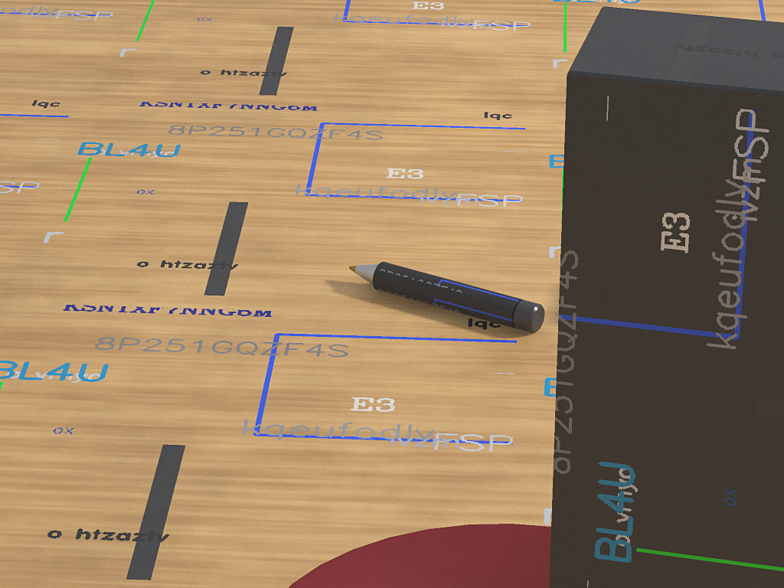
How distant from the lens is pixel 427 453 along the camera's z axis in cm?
116.4

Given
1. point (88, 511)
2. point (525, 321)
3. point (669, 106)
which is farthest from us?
point (525, 321)

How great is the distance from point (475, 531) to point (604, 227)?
1.162ft

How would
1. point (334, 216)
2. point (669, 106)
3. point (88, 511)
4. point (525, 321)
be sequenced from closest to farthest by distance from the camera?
1. point (669, 106)
2. point (88, 511)
3. point (525, 321)
4. point (334, 216)

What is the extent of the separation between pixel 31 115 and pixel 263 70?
0.143m

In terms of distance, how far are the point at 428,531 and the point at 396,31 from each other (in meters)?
0.607

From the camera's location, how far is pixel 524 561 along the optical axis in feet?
3.467

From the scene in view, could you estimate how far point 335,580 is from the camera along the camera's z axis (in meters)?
1.037

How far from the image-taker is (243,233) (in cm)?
136.1

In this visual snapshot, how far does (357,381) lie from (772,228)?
0.521 meters

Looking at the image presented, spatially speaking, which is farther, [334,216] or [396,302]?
[334,216]

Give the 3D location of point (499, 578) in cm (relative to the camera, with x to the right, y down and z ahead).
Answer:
(4.2, 11.1, 105.3)

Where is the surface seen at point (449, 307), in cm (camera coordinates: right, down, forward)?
(2.7, 0.6, 128.0)

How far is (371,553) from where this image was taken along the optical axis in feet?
3.446

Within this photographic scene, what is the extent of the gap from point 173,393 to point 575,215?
1.668 ft

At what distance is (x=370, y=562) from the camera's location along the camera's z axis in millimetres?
1048

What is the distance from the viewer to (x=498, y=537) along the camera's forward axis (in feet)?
3.487

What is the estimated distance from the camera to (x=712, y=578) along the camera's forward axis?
0.769 metres

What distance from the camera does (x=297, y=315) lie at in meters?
1.281

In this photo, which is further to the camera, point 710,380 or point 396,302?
point 396,302

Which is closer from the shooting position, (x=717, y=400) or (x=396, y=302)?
(x=717, y=400)

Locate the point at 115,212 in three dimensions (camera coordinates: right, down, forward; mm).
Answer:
(-141, -42, 1384)

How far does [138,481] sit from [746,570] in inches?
16.94
